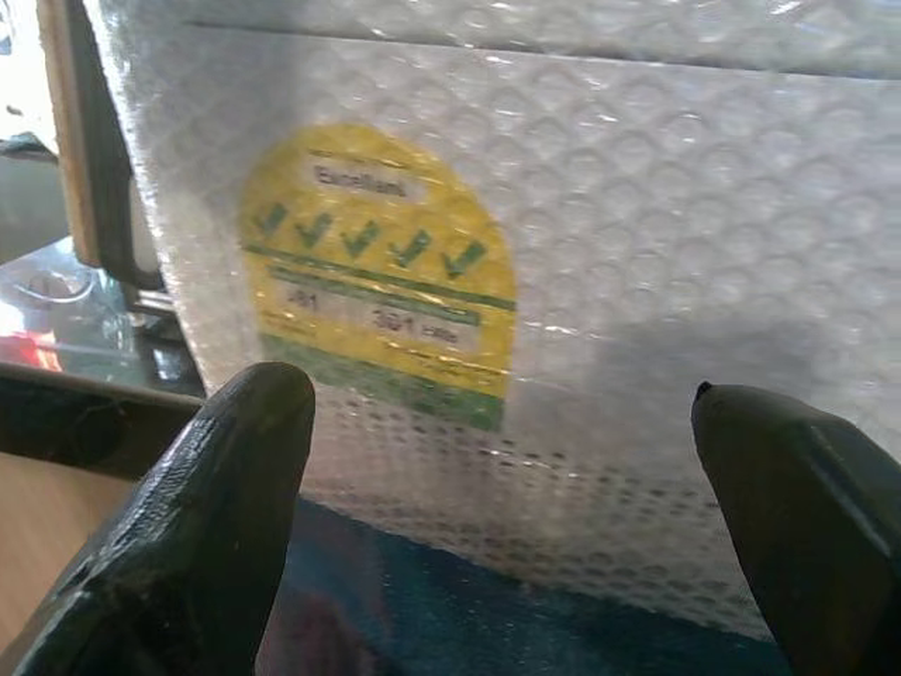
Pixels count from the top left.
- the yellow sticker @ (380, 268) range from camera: 6 in
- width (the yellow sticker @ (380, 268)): 3 in
